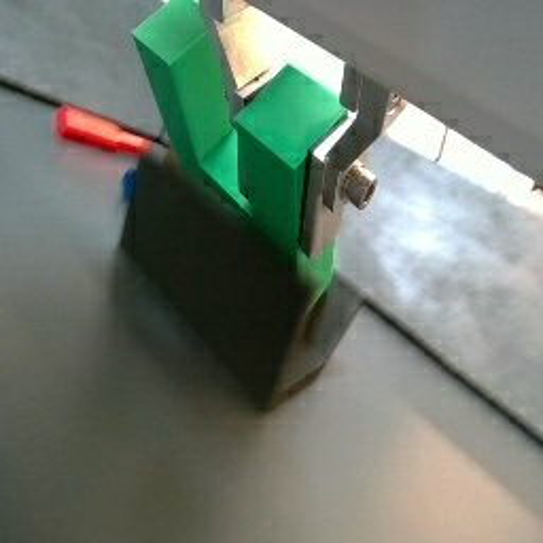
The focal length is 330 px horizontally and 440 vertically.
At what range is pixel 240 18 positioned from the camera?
0.115 metres

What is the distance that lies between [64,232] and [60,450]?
0.118 metres

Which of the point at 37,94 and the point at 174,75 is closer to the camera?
the point at 174,75

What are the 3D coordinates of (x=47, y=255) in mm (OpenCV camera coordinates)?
(-104, -7, 157)

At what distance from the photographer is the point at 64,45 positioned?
402 mm

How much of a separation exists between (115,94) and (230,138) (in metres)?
0.356

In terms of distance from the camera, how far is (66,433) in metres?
0.095

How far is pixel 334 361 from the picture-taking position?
21.3cm

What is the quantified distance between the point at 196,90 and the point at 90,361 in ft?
0.326

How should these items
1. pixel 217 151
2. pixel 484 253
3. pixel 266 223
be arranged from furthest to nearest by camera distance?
pixel 484 253, pixel 217 151, pixel 266 223

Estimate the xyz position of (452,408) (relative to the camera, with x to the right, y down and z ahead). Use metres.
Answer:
(0.140, 0.075, 0.245)

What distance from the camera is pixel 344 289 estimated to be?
8.09 inches

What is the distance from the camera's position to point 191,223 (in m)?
0.164

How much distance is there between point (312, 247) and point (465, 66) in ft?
0.243

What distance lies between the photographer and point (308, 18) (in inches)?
3.08

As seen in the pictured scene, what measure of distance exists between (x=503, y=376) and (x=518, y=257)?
0.111 metres

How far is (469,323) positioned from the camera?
324mm

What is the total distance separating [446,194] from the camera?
401 millimetres

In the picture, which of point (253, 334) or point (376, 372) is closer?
point (253, 334)

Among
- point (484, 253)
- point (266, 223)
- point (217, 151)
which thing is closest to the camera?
point (266, 223)

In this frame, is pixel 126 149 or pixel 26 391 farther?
pixel 126 149

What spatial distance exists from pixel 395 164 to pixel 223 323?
359 millimetres

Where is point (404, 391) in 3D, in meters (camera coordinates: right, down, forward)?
(0.096, 0.061, 0.229)
